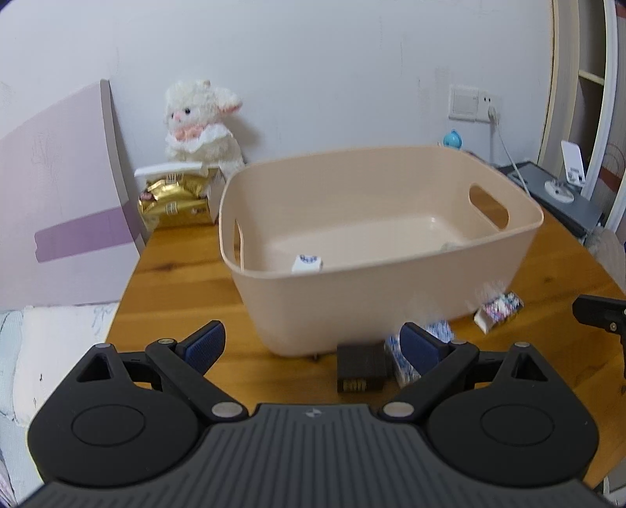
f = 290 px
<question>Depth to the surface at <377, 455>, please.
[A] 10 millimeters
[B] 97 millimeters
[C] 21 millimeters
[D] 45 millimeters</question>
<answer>D</answer>
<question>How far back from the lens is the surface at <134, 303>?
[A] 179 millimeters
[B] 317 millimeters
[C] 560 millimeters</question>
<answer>B</answer>
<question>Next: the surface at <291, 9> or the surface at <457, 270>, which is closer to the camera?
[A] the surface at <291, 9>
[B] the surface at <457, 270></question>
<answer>B</answer>
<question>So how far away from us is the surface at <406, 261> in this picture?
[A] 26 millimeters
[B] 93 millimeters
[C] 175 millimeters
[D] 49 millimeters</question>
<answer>C</answer>
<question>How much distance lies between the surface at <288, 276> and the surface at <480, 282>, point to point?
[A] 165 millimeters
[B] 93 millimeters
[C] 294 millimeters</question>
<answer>A</answer>
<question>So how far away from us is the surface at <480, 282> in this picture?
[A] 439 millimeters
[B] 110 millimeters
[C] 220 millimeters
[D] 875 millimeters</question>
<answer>C</answer>
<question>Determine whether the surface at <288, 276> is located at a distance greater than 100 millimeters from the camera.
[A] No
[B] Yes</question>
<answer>B</answer>
